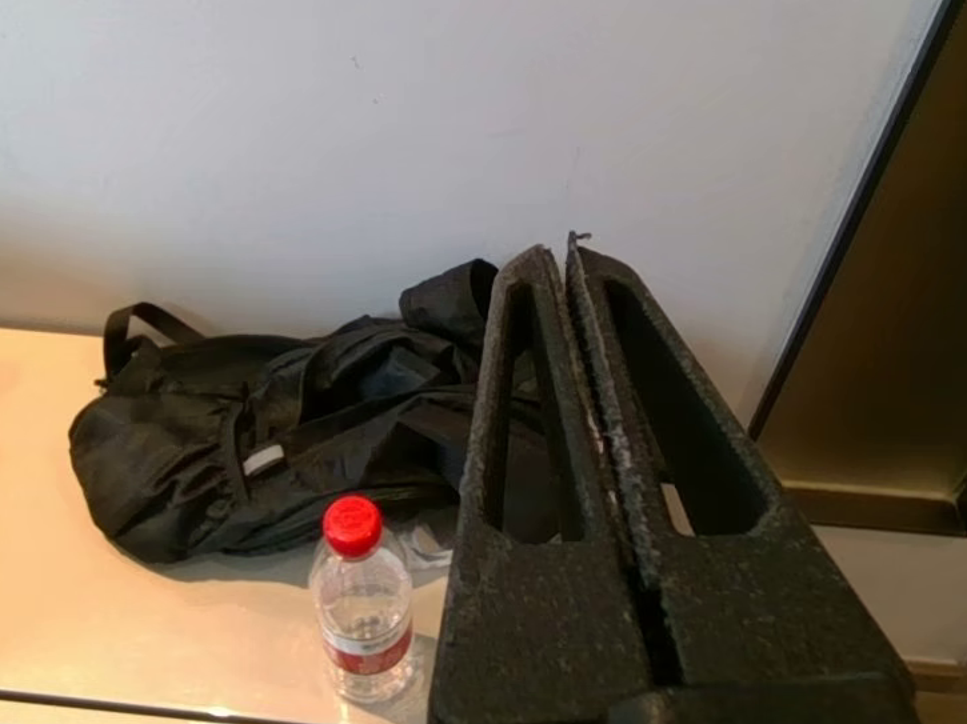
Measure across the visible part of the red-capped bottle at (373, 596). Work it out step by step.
True size ≈ 5.8 cm
Opposite edges: (318, 608), (410, 588)
Apparent size = sqrt((410 - 318)^2 + (608 - 588)^2) = 94 px
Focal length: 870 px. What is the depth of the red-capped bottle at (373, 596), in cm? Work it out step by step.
Distance = focal length * true size / apparent size = 870 * 5.8 / 94 = 53.7 cm
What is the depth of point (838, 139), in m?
0.635
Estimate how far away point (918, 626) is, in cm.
120.0
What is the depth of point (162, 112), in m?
0.686
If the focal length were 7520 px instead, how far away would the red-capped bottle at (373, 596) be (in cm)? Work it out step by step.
Distance = focal length * true size / apparent size = 7520 * 5.8 / 94 = 464.0 cm
